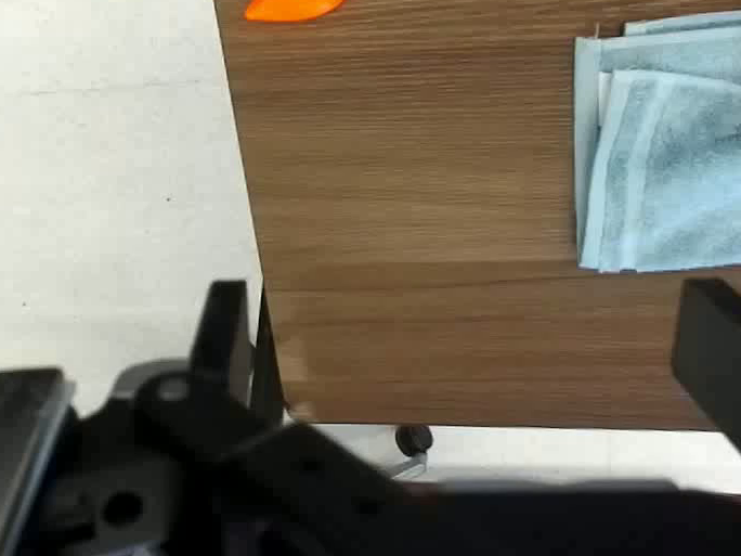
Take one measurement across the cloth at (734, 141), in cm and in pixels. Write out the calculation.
Real size ≈ 18.2 cm
Edges: (728, 13), (740, 262)
Apparent size = √((740 − 728)² + (262 − 13)²) = 249 px
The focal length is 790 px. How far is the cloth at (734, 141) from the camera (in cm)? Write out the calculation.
Distance = focal length × real size / apparent size = 790 × 18.2 / 249 = 57.7 cm
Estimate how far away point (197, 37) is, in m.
1.368
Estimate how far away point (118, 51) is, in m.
1.404
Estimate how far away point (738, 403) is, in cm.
13.4
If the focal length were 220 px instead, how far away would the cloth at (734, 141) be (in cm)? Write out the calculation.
Distance = focal length × real size / apparent size = 220 × 18.2 / 249 = 16.1 cm
